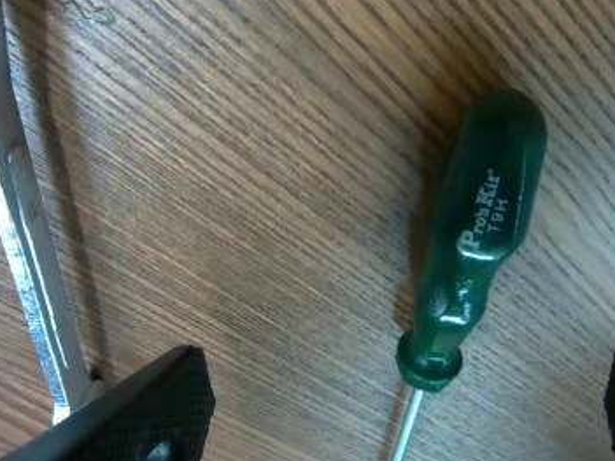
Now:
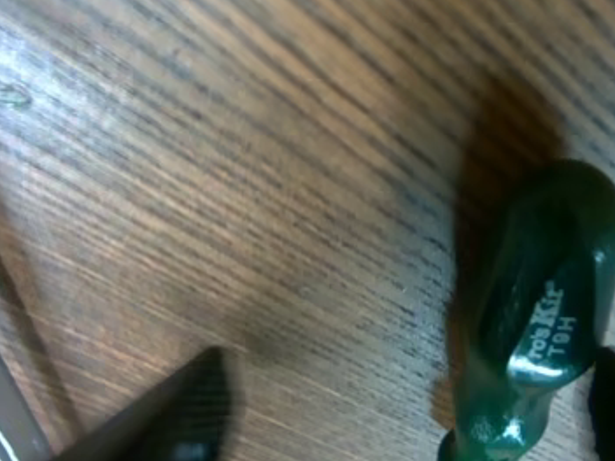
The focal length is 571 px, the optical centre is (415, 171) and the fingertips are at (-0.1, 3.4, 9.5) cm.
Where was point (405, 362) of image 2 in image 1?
[376, 266]
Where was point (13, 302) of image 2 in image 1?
[64, 192]
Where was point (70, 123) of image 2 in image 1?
[141, 41]
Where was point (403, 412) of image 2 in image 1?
[371, 314]
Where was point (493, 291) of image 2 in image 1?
[448, 187]
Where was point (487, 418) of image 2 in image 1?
[443, 290]
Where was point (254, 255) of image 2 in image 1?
[267, 160]
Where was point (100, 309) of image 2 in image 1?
[135, 202]
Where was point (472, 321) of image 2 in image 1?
[433, 219]
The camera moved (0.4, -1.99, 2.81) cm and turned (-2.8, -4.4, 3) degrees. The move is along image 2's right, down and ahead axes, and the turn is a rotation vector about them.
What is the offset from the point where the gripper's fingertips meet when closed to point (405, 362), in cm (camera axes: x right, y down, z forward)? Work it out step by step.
In image 1: (376, 266)
Lens distortion: small
With the camera's turn undone = (376, 266) rotated by (2.8, 4.4, -3) degrees = (424, 238)
Shift in y = 238 − 362 = -124 px
Pixels from centre = 238 − 171 = 67 px
Depth = (focal length × move down − pixels from centre × move ahead) ÷ shift = (571 × (-1.99) − 67 × 2.81) ÷ (-124) = (-1136.29 − 188.27) ÷ (-124) = -1324.56 ÷ (-124) = 10.7 cm
Right of the camera = (x − centre x) × depth ÷ focal length = (405 − 415) × 10.7 ÷ 571 = -0.2 cm
Down from the camera = (y − centre y) × depth ÷ focal length = (362 − 171) × 10.7 ÷ 571 = 3.6 cm
Offset = (right, down, depth) − fingertips = (-0.2, 3.6, 10.7) − (-0.1, 3.4, 9.5) = (-0.1, 0.2, 1.2) cm
Would the fingertips close on that exact spot? maybe
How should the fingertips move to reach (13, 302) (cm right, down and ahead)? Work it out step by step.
In image 1: (64, 192)
Lens distortion: small
With the camera's turn undone = (64, 192) rotated by (2.8, 4.4, -3) degrees = (123, 180)
Shift in y = 180 − 302 = -122 px
Pixels from centre = 180 − 171 = 9 px
Depth = (focal length × move down − pixels from centre × move ahead) ÷ shift = (571 × (-1.99) − 9 × 2.81) ÷ (-122) = (-1136.29 − 25.29) ÷ (-122) = -1161.58 ÷ (-122) = 9.5 cm
Right of the camera = (x − centre x) × depth ÷ focal length = (13 − 415) × 9.5 ÷ 571 = -6.7 cm
Down from the camera = (y − centre y) × depth ÷ focal length = (302 − 171) × 9.5 ÷ 571 = 2.2 cm
Offset = (right, down, depth) − fingertips = (-6.7, 2.2, 9.5) − (-0.1, 3.4, 9.5) = (-6.6, -1.2, 0.0) cm
Would the fingertips close on that exact spot? no
